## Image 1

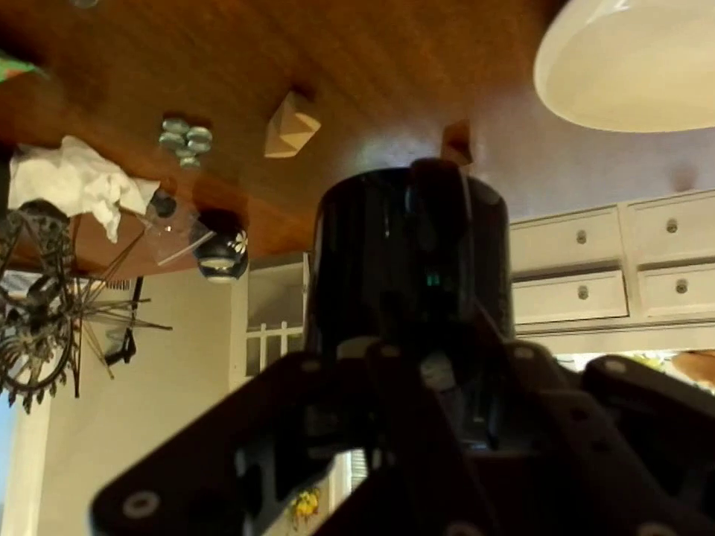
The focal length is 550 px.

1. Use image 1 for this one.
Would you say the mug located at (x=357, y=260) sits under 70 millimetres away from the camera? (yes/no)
No
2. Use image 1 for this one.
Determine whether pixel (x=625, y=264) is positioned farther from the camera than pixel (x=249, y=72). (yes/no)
Yes
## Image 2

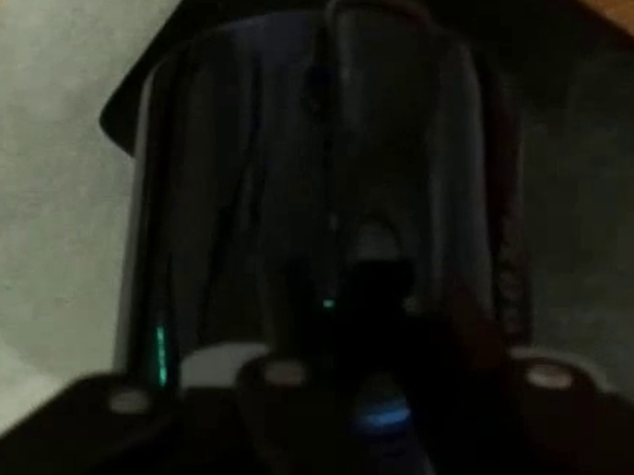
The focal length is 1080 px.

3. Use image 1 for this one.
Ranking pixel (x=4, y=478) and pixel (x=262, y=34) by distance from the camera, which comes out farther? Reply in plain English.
Measured from the camera, the farther of pixel (x=4, y=478) and pixel (x=262, y=34) is pixel (x=4, y=478).
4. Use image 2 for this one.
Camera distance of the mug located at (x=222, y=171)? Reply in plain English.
The range from the camera to the mug located at (x=222, y=171) is 165 millimetres.
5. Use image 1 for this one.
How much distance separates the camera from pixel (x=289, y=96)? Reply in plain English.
In camera coordinates, pixel (x=289, y=96) has a depth of 387 millimetres.
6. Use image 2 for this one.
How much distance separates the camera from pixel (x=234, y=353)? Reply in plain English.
The camera's distance to pixel (x=234, y=353) comes out to 151 millimetres.
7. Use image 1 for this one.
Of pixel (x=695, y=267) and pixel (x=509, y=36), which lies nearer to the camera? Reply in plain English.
In the comparison between pixel (x=695, y=267) and pixel (x=509, y=36), the closer to the camera is pixel (x=509, y=36).
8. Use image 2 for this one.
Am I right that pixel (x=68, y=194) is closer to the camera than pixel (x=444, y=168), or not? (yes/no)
No
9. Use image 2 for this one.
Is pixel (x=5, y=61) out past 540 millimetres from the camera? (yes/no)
No
